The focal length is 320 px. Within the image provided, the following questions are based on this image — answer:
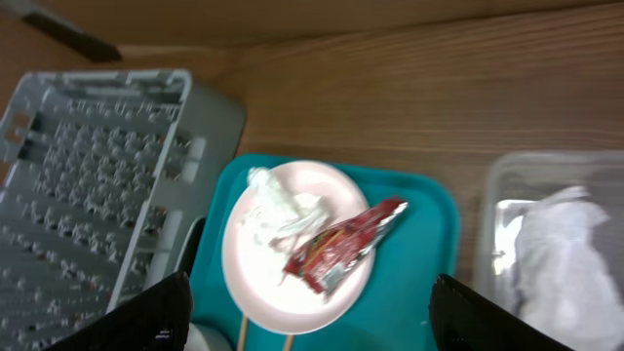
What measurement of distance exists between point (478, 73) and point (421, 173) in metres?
0.12

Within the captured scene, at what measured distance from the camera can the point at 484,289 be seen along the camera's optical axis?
10.98 inches

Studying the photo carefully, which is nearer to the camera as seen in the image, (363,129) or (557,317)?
(557,317)

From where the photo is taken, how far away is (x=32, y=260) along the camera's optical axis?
558mm

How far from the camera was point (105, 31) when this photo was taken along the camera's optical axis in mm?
571

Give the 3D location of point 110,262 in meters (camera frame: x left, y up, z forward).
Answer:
(0.301, -0.135, 0.477)

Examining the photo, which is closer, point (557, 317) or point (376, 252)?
point (557, 317)

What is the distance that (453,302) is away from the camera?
0.08 m

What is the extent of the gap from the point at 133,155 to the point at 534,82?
1.787 feet

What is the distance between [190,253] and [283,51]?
31.5 cm

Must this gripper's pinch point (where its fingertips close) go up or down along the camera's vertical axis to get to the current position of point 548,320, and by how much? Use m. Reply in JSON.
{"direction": "down", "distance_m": 0.075}

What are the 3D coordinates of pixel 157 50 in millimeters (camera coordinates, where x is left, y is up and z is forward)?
(296, 242, 614)

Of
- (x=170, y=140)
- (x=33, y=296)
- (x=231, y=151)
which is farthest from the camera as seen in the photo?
(x=33, y=296)

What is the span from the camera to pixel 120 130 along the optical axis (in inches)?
20.97

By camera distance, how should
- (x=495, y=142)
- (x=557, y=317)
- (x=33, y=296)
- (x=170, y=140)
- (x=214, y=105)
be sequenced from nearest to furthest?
(x=557, y=317) < (x=495, y=142) < (x=170, y=140) < (x=214, y=105) < (x=33, y=296)

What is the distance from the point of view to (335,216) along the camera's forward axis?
35.2cm

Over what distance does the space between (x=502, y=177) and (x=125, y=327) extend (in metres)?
0.22

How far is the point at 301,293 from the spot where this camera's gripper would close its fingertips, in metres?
0.27

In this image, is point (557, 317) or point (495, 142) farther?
point (495, 142)

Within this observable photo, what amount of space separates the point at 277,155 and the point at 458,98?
22.6 cm

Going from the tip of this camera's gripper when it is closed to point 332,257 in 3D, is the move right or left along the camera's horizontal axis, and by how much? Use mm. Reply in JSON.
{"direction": "right", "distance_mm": 24}

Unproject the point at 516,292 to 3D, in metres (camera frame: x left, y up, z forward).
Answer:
(-0.173, -0.099, 0.261)

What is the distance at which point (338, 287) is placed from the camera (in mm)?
328

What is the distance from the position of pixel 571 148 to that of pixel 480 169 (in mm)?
76

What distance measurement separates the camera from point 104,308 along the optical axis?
0.46 m

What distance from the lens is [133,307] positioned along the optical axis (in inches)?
2.75

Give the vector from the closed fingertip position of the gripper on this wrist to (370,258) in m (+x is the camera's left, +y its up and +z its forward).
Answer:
(-0.060, -0.048, 0.213)
